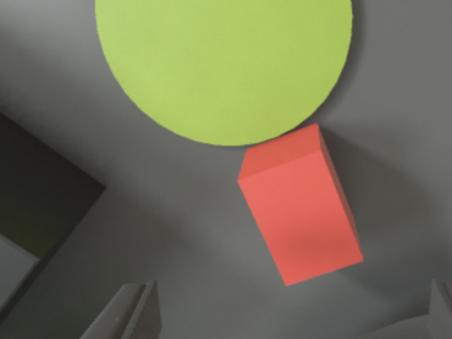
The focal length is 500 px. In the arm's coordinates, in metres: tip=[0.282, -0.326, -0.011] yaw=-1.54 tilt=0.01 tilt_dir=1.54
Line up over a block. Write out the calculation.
Block: at (299, 204)
Going straight down, the gripper lands at: (295, 240)
Offset right in the image ≈ 0.002 m
Offset up in the image ≈ 0.014 m
Image right, in the arm's axes = (cos(yaw), sin(yaw)) = (cos(-1.54), sin(-1.54)) = (0.031, -1.000)
Image up, in the arm's axes = (-sin(yaw), cos(yaw)) = (1.000, 0.031)
Move = offset right × image right + offset up × image up = 0.002 × (0.031, -1.000) + 0.014 × (1.000, 0.031) = (0.014, -0.002) m
Target = tip + move = (0.282, -0.326) + (0.014, -0.002) = (0.296, -0.328) m
Length of the move = √(0.014² + (-0.002)²) = 0.014 m
Lined up before moving (within 0.02 m)? 0.014 < 0.02, so yes
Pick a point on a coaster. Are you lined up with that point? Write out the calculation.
Coaster: at (224, 11)
Going straight down, the gripper lands at: (295, 240)
Offset right in the image ≈ -0.023 m
Offset up in the image ≈ 0.072 m
Image right, in the arm's axes = (cos(yaw), sin(yaw)) = (cos(-1.54), sin(-1.54)) = (0.031, -1.000)
Image up, in the arm's axes = (-sin(yaw), cos(yaw)) = (1.000, 0.031)
Move = offset right × image right + offset up × image up = -0.023 × (0.031, -1.000) + 0.072 × (1.000, 0.031) = (0.071, 0.025) m
Target = tip + move = (0.282, -0.326) + (0.071, 0.025) = (0.353, -0.301) m
Length of the move = √(0.071² + 0.025²) = 0.075 m
Lined up (within 0.02 m)? 0.075 ≥ 0.02, so no
